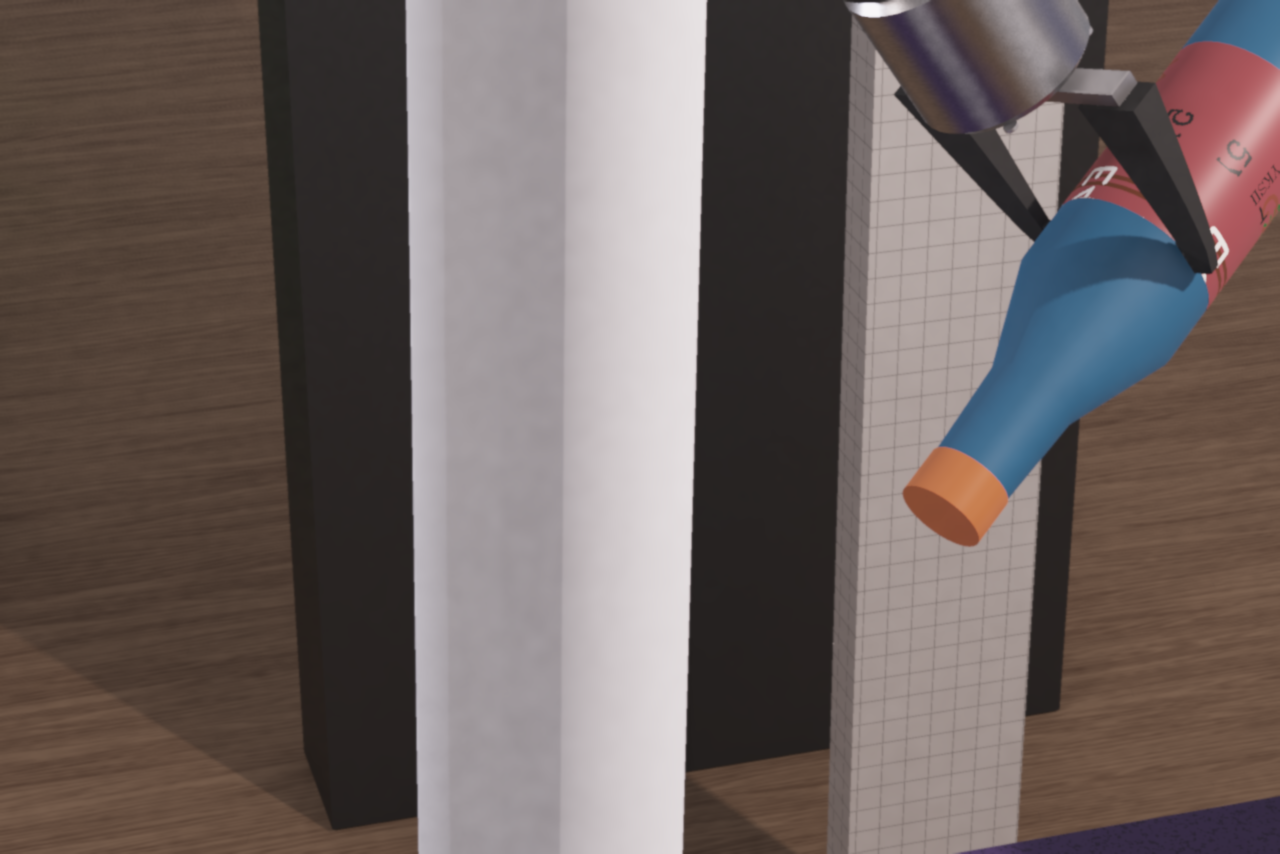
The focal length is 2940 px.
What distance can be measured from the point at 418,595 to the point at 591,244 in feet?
0.368

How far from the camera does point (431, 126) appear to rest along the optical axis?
0.673 m

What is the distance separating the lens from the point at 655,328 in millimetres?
690

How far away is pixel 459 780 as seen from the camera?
73.7 centimetres

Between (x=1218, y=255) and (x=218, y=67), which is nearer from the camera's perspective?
(x=1218, y=255)

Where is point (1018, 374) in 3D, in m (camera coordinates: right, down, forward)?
(0.124, -0.017, 0.964)

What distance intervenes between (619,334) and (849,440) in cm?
145.3

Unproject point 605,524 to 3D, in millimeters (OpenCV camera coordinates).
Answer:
(-8, 23, 702)

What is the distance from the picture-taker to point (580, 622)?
711 millimetres

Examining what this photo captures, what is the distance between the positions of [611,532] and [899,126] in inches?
52.40

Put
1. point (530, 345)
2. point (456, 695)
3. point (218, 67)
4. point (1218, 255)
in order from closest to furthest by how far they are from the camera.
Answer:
point (530, 345)
point (456, 695)
point (1218, 255)
point (218, 67)

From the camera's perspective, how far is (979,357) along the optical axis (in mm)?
2099

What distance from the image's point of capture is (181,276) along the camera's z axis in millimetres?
3753

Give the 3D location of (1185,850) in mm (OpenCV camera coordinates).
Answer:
(220, 170, 1185)

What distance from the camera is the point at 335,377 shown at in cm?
242.8

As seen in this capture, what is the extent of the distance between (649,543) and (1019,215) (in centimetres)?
34.4

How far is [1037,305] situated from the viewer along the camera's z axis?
970 mm

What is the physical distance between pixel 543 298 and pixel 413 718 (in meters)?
1.944

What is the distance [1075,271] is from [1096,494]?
2.268 metres

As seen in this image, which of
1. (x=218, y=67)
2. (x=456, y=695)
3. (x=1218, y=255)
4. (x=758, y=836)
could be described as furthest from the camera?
(x=218, y=67)

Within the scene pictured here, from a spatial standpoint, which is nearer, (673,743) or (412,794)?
(673,743)

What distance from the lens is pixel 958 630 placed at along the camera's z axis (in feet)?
7.202

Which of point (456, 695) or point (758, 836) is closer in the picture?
point (456, 695)
